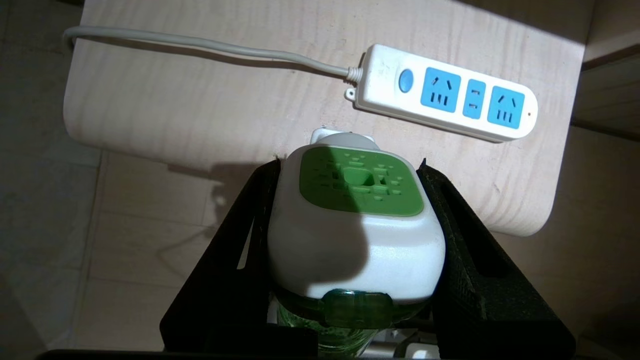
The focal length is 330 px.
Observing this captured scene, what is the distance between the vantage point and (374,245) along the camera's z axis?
7.3cm

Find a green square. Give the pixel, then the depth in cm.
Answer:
(361, 187), 8.5 cm

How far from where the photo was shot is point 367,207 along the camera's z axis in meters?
0.078

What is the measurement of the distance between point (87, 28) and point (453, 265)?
0.320 metres

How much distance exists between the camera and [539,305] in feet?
0.219

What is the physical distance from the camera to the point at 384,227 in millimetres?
75

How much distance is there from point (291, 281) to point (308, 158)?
35 millimetres

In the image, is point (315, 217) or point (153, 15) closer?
point (315, 217)

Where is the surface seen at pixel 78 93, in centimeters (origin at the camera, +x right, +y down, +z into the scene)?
(-20.3, -7.6, 26.3)

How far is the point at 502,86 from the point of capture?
295mm

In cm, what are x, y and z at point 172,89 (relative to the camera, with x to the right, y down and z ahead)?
(-13.0, -8.2, 27.7)

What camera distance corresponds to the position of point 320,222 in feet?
0.246

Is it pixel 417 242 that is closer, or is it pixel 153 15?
pixel 417 242

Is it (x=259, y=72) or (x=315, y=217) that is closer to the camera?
(x=315, y=217)

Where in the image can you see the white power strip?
(444,100)

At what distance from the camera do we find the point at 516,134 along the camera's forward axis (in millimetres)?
306

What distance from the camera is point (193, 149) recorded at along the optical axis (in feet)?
0.946

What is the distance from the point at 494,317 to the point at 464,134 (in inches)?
11.23
